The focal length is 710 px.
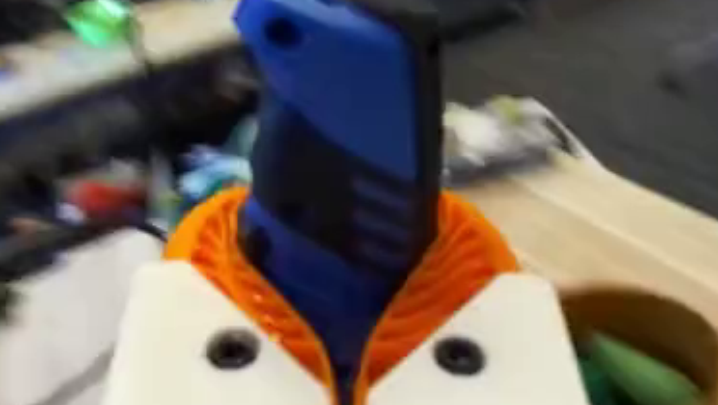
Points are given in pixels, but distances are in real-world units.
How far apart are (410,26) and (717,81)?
3305 mm

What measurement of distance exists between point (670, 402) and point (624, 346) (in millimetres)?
53

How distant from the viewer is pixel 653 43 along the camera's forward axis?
11.635ft

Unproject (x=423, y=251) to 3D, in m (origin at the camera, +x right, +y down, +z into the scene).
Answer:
(0.013, 0.010, 0.147)

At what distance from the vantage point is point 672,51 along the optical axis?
11.228 feet

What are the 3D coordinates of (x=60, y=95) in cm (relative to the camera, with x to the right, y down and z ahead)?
(-88.2, -31.7, 202.9)

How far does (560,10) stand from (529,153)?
372.5 cm

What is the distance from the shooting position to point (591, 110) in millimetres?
3023

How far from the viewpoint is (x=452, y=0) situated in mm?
4599

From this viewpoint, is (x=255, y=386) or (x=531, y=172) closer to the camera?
(x=255, y=386)

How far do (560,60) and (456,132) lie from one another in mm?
2862

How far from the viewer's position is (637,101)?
3.015 meters

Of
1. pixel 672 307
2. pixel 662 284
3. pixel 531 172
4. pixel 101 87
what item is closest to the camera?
pixel 672 307

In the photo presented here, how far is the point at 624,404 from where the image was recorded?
494 millimetres

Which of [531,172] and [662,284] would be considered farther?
[531,172]

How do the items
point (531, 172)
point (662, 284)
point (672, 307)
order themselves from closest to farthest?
point (672, 307) < point (662, 284) < point (531, 172)

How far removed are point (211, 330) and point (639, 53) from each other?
3.714m

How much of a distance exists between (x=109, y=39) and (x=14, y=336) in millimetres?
2182

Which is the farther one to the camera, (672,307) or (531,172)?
(531,172)

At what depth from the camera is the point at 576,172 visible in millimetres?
858

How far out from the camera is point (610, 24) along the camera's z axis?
3928mm

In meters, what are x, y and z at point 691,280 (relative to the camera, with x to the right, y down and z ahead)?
(0.300, 0.070, 0.660)

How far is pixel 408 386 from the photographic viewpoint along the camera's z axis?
11.4 centimetres
